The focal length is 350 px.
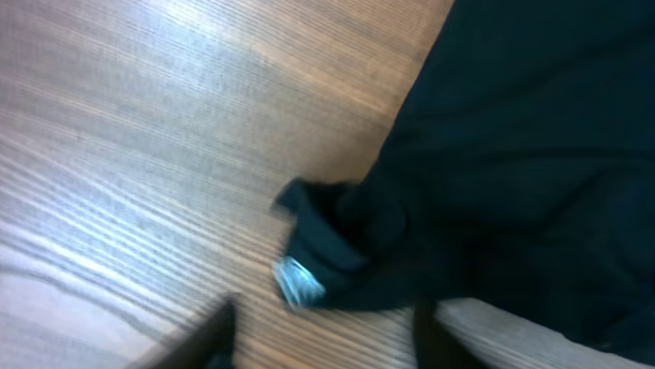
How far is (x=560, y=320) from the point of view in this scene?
28.9cm

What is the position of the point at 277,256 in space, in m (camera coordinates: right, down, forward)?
(-0.040, 0.058, 0.278)

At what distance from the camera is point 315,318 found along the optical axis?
0.290m

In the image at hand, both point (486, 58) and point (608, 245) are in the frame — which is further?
point (608, 245)

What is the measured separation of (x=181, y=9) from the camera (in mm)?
241

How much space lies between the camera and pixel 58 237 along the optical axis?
0.894ft

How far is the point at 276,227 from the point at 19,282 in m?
0.216

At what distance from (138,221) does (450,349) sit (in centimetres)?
26.6

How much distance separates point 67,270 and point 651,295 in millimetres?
483

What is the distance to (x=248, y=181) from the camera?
26.6 centimetres

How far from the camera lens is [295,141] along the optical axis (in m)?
0.260

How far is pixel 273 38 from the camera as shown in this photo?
246mm

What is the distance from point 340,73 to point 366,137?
5.0 centimetres

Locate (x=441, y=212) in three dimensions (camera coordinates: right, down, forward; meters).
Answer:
(0.089, 0.022, 0.271)

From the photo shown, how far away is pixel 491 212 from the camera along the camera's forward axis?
27.2 cm

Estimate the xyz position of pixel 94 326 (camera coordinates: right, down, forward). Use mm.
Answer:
(-196, 120, 289)

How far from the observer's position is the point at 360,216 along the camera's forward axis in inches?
10.63

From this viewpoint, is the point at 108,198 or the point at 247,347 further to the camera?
the point at 247,347

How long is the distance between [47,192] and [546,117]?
0.384 metres

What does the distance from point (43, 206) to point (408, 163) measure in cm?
28.4
